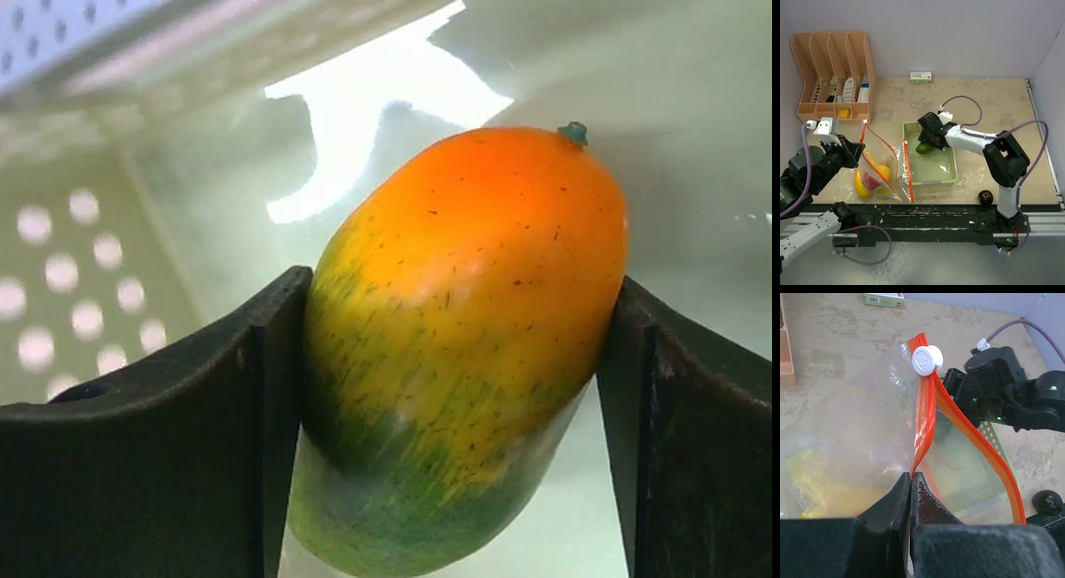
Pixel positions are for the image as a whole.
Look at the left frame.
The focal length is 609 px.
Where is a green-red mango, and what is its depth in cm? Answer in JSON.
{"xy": [465, 331], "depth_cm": 10.3}
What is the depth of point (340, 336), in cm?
10.9
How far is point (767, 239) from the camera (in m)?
0.15
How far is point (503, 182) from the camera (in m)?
0.11
